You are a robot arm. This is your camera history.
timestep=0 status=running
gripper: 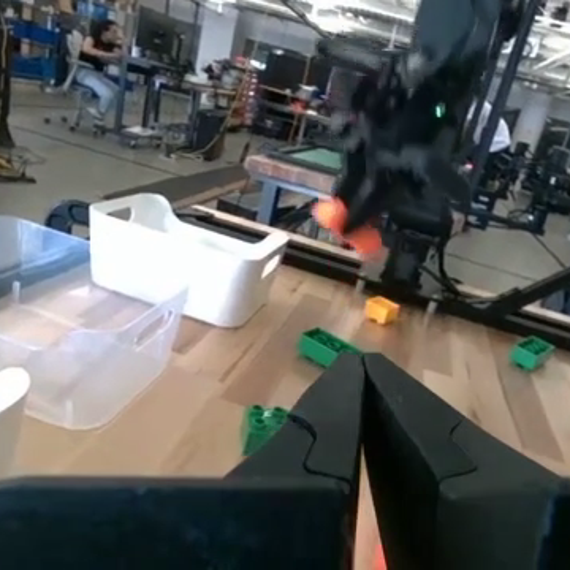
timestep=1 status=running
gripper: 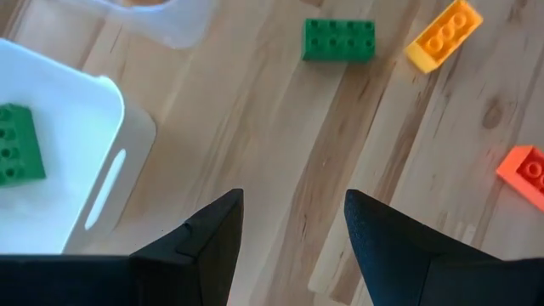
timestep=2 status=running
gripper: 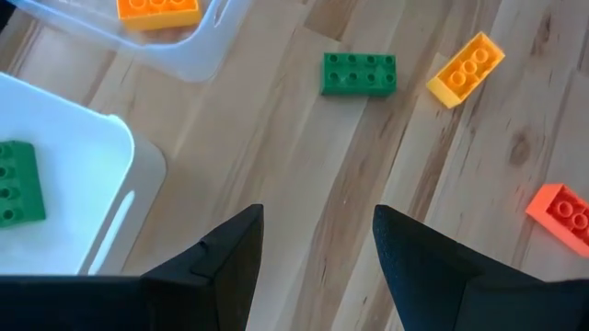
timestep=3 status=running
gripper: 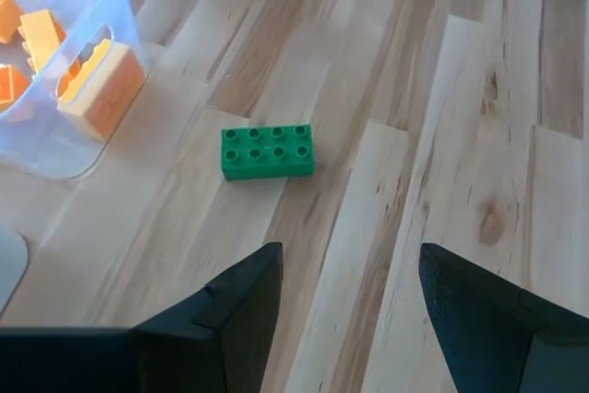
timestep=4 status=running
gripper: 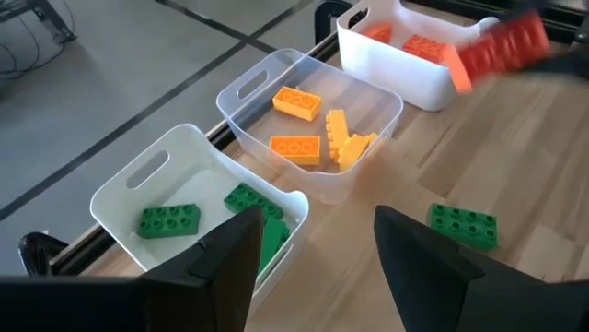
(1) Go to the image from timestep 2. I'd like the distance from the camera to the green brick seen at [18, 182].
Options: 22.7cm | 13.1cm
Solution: 22.7cm
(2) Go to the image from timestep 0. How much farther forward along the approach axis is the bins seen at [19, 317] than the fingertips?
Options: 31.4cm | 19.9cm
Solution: 31.4cm
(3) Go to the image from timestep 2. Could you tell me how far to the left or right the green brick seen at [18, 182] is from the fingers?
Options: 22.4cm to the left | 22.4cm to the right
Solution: 22.4cm to the left
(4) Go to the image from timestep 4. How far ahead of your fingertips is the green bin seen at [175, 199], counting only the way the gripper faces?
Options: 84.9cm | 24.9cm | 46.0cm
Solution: 24.9cm
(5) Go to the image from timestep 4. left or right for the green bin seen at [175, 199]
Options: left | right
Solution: left
